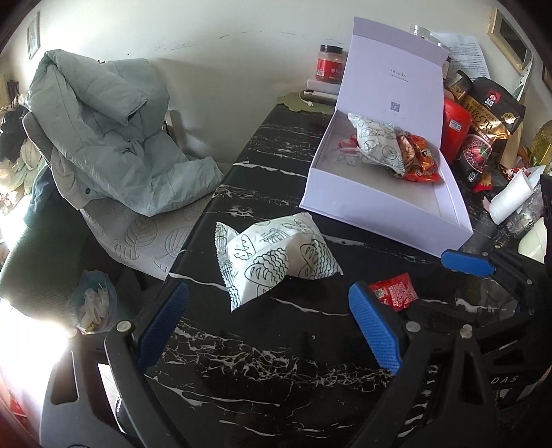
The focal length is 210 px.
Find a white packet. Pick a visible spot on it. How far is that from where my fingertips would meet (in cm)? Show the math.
Where the fingertips would meet: at (269, 276), depth ≈ 13.1 cm
White packet: at (255, 258), depth ≈ 15.2 cm
Ahead = object depth - fingertip depth = 15.2 - 13.1 = 2.1 cm
Right of the fingertips ≈ -1.0 cm
Down from the fingertips ≈ -0.7 cm
Straight-line distance = √(ahead² + right² + down²) = √(2.1² + (-1.0)² + (-0.7)²) = 2.4 cm
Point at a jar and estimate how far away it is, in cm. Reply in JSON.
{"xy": [330, 56], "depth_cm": 40.1}
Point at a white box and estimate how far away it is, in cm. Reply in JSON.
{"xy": [392, 65], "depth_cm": 29.6}
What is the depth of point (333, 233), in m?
0.233
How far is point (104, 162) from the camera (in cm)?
40.0
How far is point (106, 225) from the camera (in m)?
0.484
